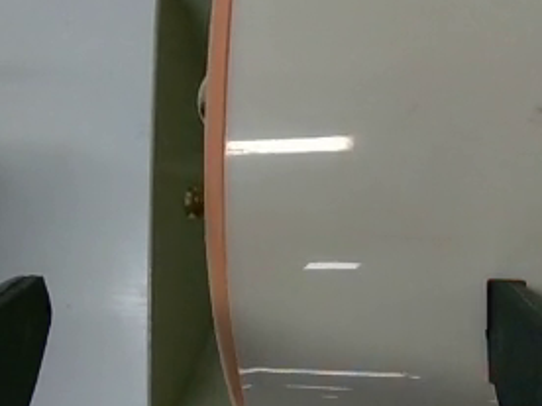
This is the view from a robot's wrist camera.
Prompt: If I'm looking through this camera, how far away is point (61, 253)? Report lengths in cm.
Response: approximately 47.1 cm

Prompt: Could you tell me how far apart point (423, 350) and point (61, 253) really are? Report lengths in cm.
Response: approximately 36.4 cm

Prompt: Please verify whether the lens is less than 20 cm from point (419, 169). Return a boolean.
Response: true

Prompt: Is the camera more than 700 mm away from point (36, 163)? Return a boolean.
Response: false

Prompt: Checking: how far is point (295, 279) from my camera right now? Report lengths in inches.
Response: approximately 5.8 in

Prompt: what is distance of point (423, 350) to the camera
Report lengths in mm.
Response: approximately 143 mm

